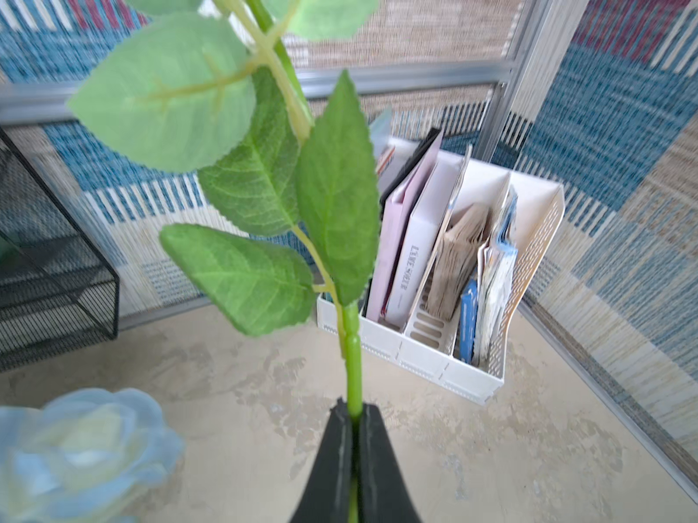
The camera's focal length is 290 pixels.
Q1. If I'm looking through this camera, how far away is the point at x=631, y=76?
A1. 41.9 cm

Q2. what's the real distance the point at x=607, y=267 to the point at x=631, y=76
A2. 29.2 cm

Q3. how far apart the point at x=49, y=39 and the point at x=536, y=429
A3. 81.7 cm

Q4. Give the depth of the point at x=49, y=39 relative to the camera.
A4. 32.0 cm

